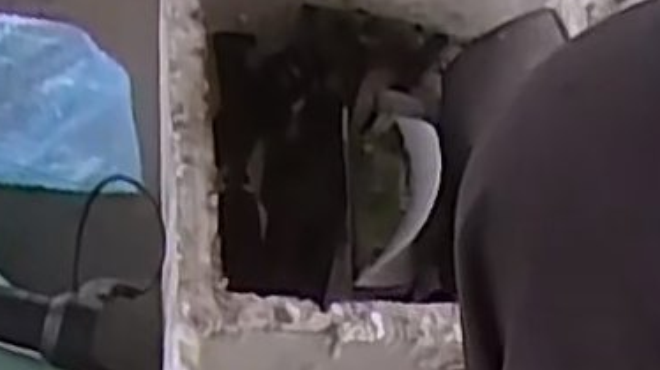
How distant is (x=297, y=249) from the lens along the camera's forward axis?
753 mm

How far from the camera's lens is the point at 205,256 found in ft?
1.952

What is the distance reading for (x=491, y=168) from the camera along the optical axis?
30.4cm

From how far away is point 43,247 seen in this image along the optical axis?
781 millimetres

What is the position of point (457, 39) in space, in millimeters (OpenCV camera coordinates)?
(96, -109, 923)

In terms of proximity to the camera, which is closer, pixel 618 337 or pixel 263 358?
pixel 618 337

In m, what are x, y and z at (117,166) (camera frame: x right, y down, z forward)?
(-0.146, -0.013, 0.822)

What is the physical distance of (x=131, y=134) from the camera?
82.5 centimetres

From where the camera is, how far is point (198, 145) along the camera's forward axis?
0.654m

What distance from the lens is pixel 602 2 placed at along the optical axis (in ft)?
2.656

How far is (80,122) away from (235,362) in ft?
0.927

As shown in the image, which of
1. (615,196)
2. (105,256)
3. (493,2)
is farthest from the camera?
(493,2)

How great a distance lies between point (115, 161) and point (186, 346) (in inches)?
10.50

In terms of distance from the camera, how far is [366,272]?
28.45 inches

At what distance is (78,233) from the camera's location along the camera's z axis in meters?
0.756

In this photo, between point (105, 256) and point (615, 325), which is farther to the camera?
point (105, 256)

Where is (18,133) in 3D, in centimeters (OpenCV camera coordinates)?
(-20.4, -3.4, 77.7)

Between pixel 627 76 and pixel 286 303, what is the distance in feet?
1.069

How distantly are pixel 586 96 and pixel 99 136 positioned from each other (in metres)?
0.571

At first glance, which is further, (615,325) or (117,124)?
(117,124)

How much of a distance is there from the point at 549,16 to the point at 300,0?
182 millimetres

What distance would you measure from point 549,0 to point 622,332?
1.949 feet

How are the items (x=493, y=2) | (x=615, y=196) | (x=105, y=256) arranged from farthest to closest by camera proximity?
(x=493, y=2) > (x=105, y=256) > (x=615, y=196)
